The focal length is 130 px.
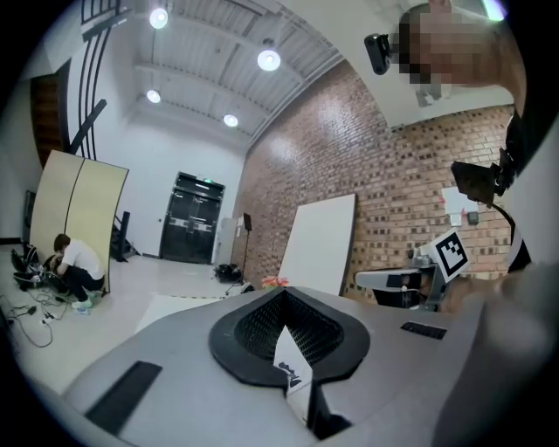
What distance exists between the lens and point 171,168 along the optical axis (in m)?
3.888

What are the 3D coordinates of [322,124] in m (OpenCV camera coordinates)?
(0.726, -1.725, 1.978)

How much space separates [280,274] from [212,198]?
457.6 cm

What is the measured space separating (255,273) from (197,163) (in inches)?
187.97

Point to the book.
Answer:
(293, 373)

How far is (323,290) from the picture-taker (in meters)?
1.108

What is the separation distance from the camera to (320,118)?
2065mm

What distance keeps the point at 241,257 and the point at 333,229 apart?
9.560 ft

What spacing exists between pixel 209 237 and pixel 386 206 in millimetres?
5374

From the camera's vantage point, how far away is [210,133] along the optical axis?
4752mm

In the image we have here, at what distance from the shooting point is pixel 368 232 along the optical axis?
3.798 feet

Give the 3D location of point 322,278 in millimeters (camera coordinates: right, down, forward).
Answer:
(392, 552, 1173)

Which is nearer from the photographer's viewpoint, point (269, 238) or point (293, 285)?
point (293, 285)

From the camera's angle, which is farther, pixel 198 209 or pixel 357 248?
pixel 198 209

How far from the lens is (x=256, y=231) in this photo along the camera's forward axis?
3.104 meters

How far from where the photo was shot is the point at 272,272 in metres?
2.264

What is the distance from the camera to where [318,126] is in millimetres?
2063

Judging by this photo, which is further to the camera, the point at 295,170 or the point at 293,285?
the point at 295,170
